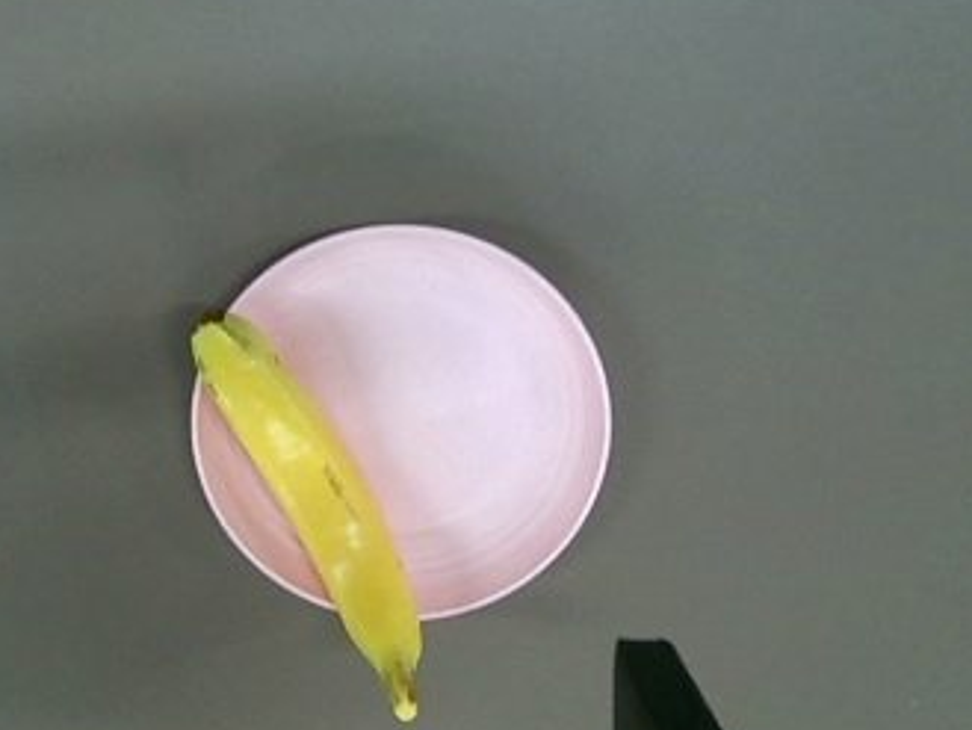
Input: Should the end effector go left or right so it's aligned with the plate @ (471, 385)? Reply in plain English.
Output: Horizontally, the plate @ (471, 385) is offset from the gripper to the right.
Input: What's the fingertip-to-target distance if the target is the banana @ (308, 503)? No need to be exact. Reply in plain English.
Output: Measured from the fingertips, the banana @ (308, 503) is 37 centimeters away.
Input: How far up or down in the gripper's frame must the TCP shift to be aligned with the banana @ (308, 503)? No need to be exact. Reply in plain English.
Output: For the arm to point straight at the banana @ (308, 503), its up/down shift in the gripper's own frame is 10 centimeters down.
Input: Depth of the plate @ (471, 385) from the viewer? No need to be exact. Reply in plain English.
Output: In camera coordinates, the plate @ (471, 385) has a depth of 55 centimeters.
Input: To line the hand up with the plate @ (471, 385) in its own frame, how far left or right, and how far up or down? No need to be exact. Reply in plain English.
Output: The alignment correction needed for the plate @ (471, 385) in the gripper frame is 7 centimeters right and 5 centimeters down.
